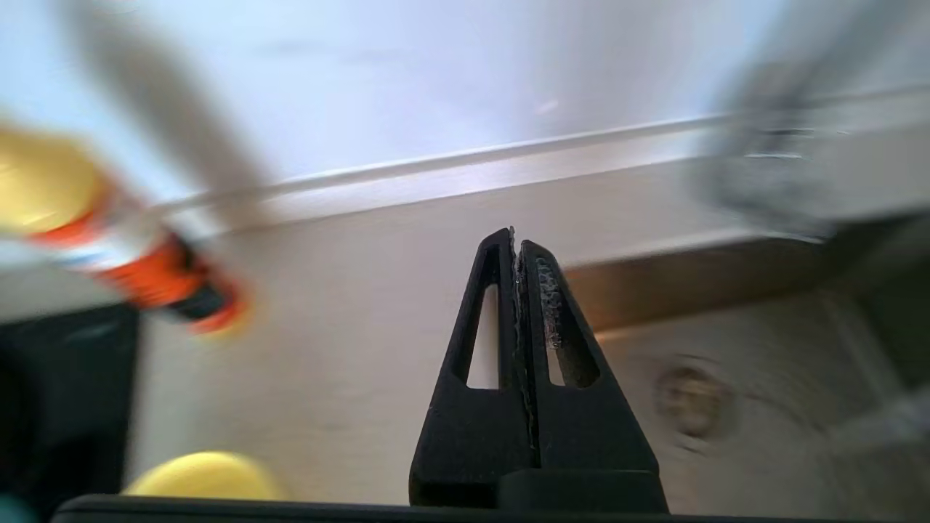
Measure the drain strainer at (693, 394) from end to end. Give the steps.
Real size ≈ 8.6 cm
Opposite edges: (678, 432), (703, 370)
Size in the image = sqrt((703 - 678)^2 + (432 - 370)^2) = 67 px
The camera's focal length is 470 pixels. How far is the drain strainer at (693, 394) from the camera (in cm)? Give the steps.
Distance = focal length * real size / size in the image = 470 * 8.6 / 67 = 60.3 cm
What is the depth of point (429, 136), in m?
0.41
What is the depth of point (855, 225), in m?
0.49
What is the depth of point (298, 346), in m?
0.41
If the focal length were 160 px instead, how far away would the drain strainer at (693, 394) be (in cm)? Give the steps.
Distance = focal length * real size / size in the image = 160 * 8.6 / 67 = 20.5 cm
